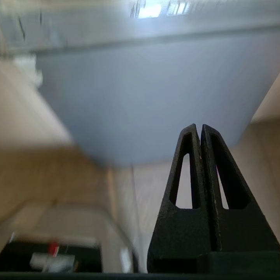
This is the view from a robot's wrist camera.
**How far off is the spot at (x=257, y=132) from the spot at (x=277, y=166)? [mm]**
approx. 184 millimeters

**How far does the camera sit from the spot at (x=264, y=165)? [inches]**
approx. 41.3 inches

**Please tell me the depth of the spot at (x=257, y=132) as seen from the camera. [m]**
approx. 1.114 meters

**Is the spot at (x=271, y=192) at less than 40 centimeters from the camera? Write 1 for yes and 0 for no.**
0

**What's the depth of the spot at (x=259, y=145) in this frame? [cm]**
approx. 109.1 centimeters

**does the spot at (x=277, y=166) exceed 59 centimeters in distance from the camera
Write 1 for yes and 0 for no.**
1

